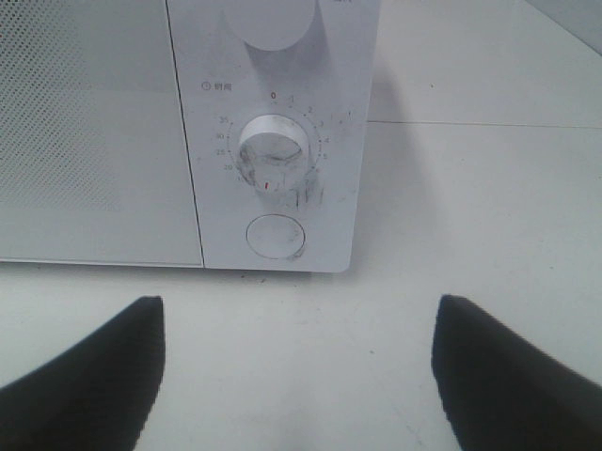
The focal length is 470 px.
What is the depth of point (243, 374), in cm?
26.3
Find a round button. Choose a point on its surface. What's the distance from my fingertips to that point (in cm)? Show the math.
Where the fingertips would meet: at (301, 329), depth ≈ 12.0 cm
Round button: at (275, 235), depth ≈ 28.4 cm
Forward = object depth − fingertip depth = 28.4 − 12.0 = 16.4 cm
Right of the fingertips ≈ -1.6 cm
Down from the fingertips ≈ -1.4 cm
Straight-line distance = √(forward² + right² + down²) = √(16.4² + (-1.6)² + (-1.4)²) = 16.5 cm
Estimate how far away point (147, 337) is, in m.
0.10
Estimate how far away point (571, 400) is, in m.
0.07
